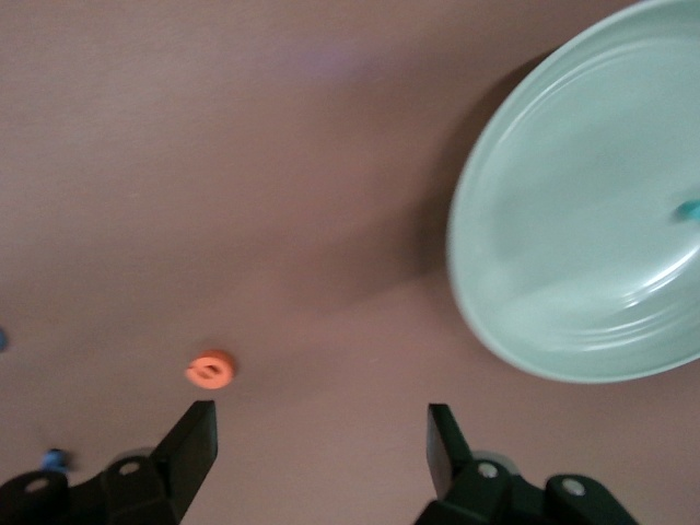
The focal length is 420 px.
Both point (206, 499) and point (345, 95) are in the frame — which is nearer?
point (345, 95)

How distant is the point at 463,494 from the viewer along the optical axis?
0.322ft

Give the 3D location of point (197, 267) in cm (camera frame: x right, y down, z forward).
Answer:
(-8.9, 0.2, 24.2)

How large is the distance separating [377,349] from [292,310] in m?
0.060

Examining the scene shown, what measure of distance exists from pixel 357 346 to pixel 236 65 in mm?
171

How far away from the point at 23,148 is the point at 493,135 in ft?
0.764

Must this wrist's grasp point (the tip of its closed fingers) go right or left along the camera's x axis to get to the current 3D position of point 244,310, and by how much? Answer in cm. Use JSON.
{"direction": "left", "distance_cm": 5.4}

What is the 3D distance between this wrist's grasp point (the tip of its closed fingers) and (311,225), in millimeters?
107

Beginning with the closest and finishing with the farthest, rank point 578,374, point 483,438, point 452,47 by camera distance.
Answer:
point 452,47, point 578,374, point 483,438

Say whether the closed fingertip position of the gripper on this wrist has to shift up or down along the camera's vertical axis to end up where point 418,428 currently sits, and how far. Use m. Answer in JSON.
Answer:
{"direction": "down", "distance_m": 0.057}

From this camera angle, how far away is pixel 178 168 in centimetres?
21.8

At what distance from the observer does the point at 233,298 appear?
0.251 meters

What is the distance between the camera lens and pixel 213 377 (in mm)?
269

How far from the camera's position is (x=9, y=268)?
241 millimetres

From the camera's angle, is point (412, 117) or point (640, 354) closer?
point (412, 117)

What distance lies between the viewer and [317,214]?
230 millimetres

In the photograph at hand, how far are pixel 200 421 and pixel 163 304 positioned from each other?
0.134 metres

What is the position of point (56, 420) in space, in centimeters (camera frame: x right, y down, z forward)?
(-20.6, 10.9, 29.2)

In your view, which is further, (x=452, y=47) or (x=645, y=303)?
(x=645, y=303)

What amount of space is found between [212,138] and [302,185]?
50 millimetres

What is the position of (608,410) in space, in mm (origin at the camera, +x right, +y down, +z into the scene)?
(180, 103, 295)

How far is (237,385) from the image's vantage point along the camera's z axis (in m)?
0.280

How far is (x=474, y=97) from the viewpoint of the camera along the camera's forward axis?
0.671 feet

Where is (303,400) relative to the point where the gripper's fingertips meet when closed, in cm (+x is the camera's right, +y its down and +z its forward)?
(-2.3, 3.3, 12.3)

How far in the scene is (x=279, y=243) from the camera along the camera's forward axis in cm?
23.7

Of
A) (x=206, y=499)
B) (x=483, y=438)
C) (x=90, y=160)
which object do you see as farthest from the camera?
(x=206, y=499)

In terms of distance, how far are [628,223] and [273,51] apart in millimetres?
205
